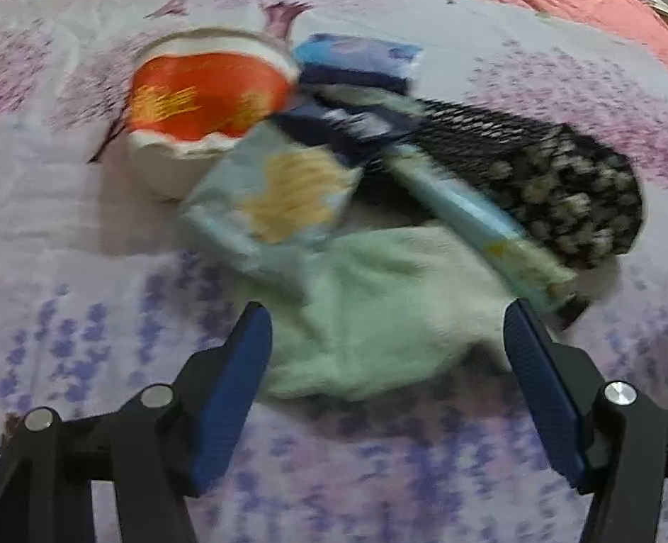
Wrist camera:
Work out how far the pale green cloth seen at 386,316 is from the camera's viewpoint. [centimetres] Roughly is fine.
15 centimeters
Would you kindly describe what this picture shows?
A two-fingered gripper faces a small pile of items, including a cup, packets, a light blue tube-like item, a dark patterned object and a green cloth, on a flower-patterned sheet.
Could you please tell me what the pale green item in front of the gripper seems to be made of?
Soft fabric
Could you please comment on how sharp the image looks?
The image is rather soft and blurry, with little fine detail.
